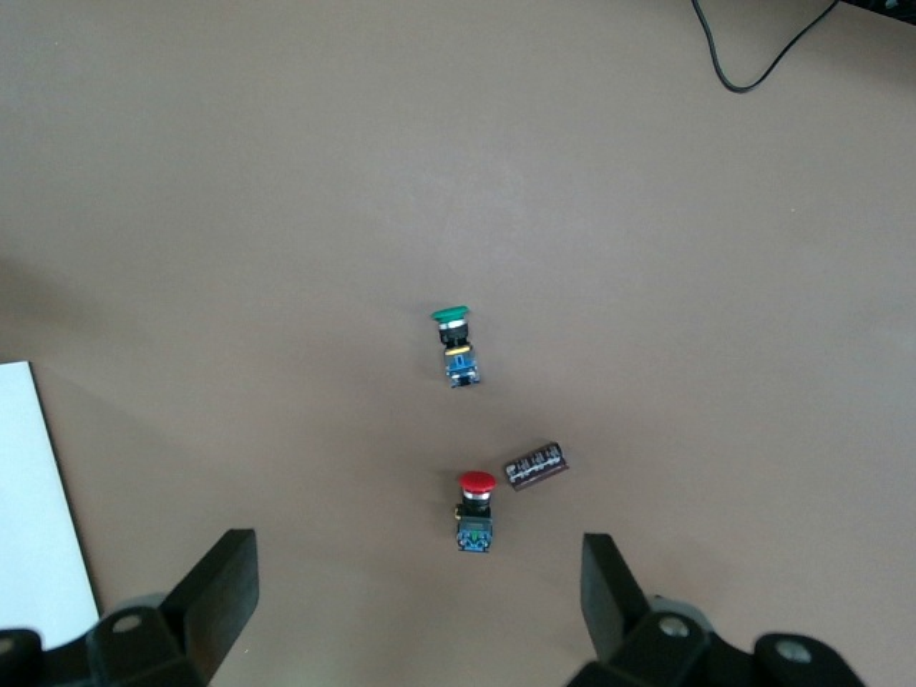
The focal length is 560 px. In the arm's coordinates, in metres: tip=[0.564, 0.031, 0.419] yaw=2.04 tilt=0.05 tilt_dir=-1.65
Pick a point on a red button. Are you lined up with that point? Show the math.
Red button: at (477, 508)
Where the gripper would land: (464, 370)
Error right in the picture ≈ 0.011 m
Error up in the picture ≈ -0.144 m
Picture right, in the arm's axes = (cos(yaw), sin(yaw)) = (cos(2.04), sin(2.04)) = (-0.452, 0.892)
Picture up, in the arm's axes = (-sin(yaw), cos(yaw)) = (-0.892, -0.452)
Move = error right × picture right + error up × picture up = 0.011 × (-0.452, 0.892) + (-0.144) × (-0.892, -0.452) = (0.123, 0.075) m
Target = tip + move = (0.564, 0.031) + (0.123, 0.075) = (0.687, 0.106) m
Length of the move = √(0.123² + 0.075²) = 0.144 m
Lined up (within 0.02 m)? 0.144 ≥ 0.02, so no
